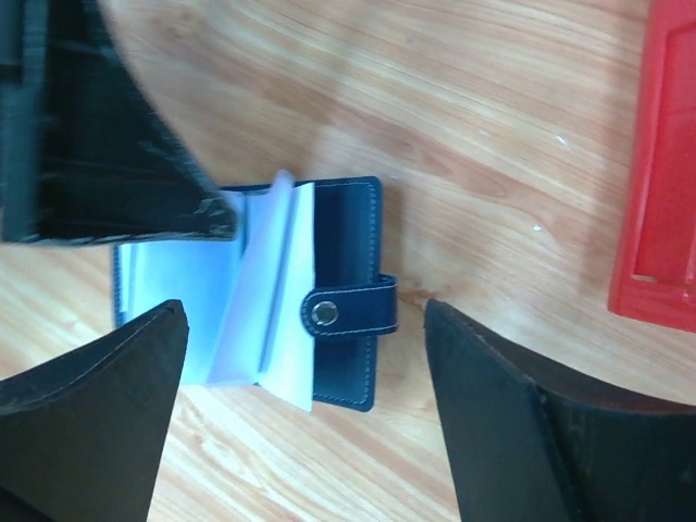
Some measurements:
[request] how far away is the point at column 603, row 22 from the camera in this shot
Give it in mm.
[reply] 213 millimeters.
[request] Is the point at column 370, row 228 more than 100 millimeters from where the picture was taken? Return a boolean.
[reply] True
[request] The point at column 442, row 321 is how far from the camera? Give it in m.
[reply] 0.131 meters.
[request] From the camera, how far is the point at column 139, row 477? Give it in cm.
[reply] 10.4 centimeters.
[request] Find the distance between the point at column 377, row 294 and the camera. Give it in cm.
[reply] 19.2 centimeters.
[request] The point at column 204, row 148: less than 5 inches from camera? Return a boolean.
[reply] False
